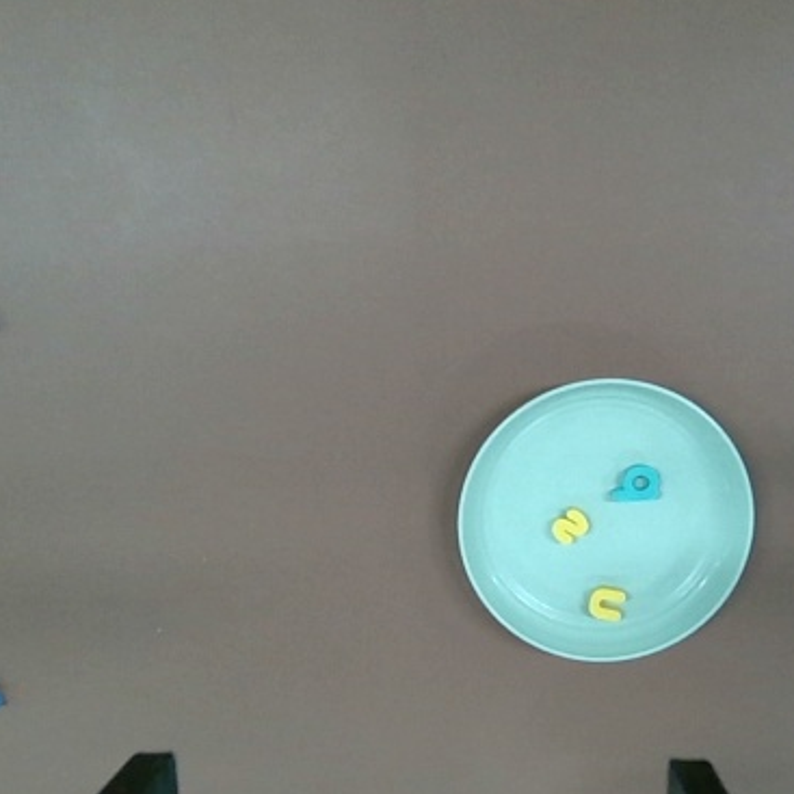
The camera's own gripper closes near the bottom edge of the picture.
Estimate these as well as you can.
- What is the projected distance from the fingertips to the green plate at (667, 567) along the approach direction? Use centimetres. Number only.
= 42.0
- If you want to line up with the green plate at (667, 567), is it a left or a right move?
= right
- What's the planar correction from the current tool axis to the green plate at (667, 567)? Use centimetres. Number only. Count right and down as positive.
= [14.3, 5.6]
